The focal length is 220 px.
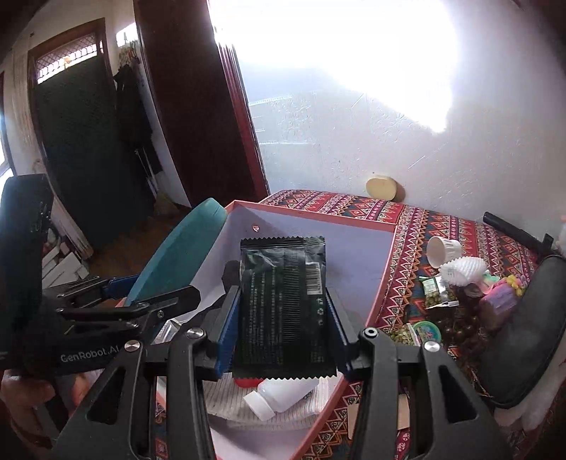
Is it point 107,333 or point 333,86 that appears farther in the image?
point 333,86

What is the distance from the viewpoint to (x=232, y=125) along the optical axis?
2.747 feet

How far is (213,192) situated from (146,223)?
116.3 centimetres

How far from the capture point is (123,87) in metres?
1.053

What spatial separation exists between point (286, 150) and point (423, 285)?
0.643m

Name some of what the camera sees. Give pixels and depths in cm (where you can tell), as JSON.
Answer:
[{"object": "dark pouch", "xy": [513, 336]}, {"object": "dark green sachet", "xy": [283, 304], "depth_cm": 10.5}, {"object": "red patterned bedspread", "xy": [442, 226], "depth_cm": 40.2}, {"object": "white bottle", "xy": [283, 394], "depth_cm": 17.4}, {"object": "teal case", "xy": [177, 258], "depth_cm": 14.5}, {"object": "green tin", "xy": [426, 331], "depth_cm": 23.0}]

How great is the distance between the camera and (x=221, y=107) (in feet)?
2.657

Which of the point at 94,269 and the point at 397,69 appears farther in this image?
the point at 94,269

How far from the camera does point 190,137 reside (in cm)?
108.6

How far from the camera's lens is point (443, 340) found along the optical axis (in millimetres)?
220

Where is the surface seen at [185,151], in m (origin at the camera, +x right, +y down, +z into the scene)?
(-0.588, -0.519, 1.206)

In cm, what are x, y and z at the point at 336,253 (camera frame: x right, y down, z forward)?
(9.3, 3.0, 34.5)

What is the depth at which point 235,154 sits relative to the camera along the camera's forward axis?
0.935 m

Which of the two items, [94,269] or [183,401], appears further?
[94,269]

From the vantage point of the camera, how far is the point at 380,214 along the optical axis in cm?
48.5

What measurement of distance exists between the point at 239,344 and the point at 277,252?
0.175ft

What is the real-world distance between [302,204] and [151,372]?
0.581 metres

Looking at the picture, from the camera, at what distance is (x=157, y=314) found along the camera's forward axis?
4.22 inches
